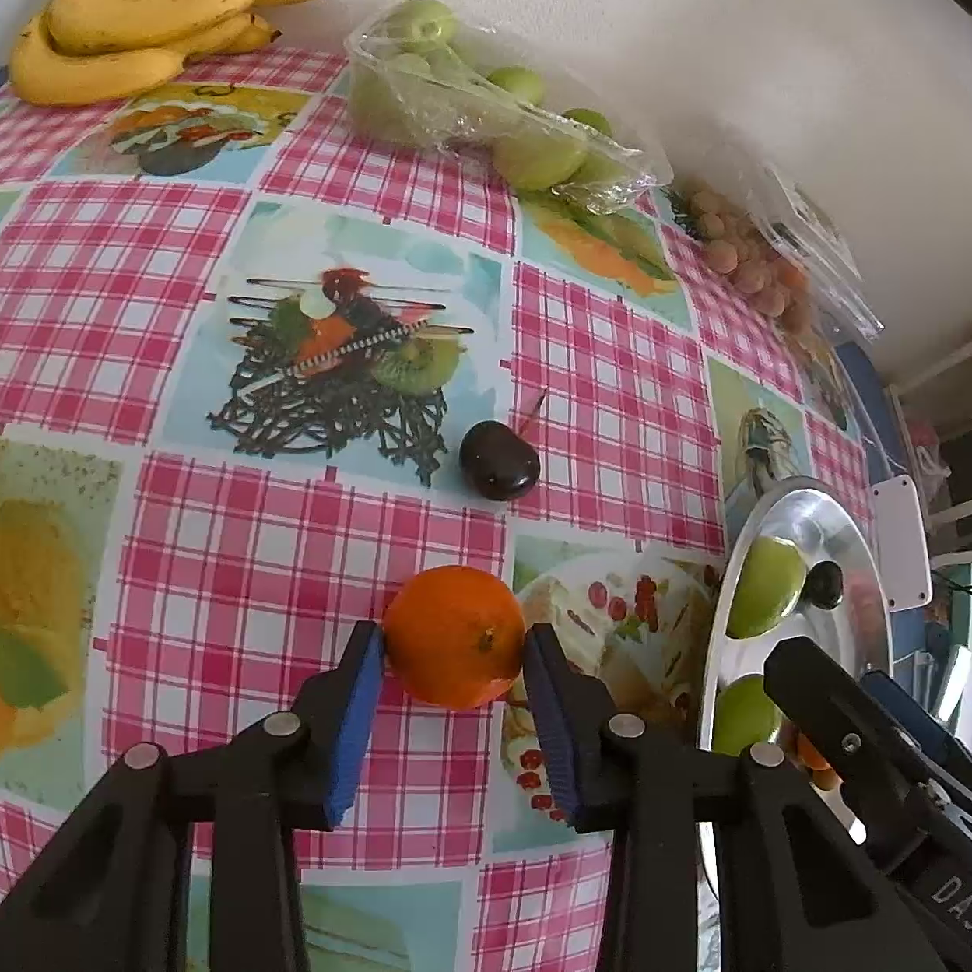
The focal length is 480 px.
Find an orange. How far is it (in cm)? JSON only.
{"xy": [454, 629], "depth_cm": 11.7}
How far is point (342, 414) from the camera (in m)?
0.158
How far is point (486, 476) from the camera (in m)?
0.153
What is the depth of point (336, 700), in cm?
8.6
